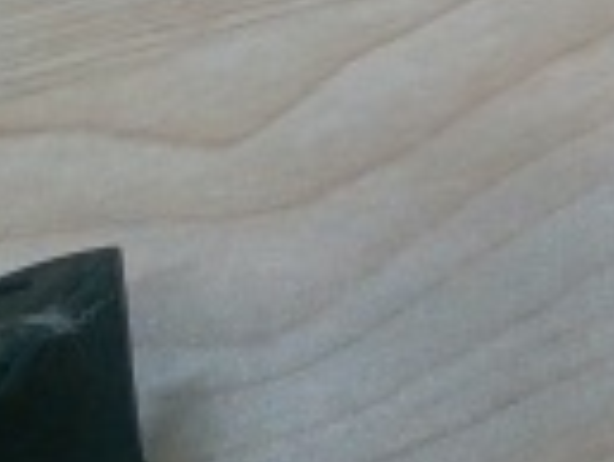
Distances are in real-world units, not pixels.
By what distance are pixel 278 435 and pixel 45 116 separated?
5.4 cm

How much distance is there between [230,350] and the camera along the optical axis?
12.1 cm

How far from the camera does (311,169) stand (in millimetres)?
131

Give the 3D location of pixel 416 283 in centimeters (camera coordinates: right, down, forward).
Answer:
(1.3, 0.6, 12.1)

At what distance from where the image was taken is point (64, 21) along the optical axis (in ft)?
0.488

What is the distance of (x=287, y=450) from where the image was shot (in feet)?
0.374

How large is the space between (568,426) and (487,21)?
0.189 feet

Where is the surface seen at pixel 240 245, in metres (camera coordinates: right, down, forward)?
(-0.008, 0.002, 0.127)

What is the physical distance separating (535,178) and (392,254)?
0.020 m

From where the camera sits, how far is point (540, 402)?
0.366 feet

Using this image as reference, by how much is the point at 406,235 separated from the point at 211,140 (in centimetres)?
2.9

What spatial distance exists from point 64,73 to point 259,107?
0.089ft

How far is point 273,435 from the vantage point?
0.115 metres

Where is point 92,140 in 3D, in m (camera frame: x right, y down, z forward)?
(-0.027, -0.011, 0.138)

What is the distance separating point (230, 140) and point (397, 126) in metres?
0.021

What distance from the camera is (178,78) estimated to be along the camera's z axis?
0.463 ft

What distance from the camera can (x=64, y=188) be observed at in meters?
0.135

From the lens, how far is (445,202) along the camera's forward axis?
12.6cm
